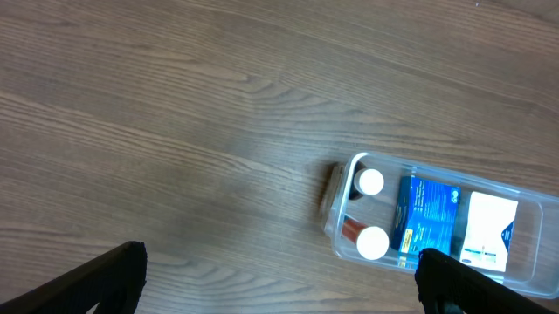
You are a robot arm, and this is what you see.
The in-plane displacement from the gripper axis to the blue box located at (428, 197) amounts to 0.22 m right and 0.16 m down.
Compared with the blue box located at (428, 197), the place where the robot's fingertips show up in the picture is lower.
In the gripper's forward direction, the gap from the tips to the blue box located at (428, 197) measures 0.28 m.
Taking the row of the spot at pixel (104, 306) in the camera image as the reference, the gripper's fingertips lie above it.
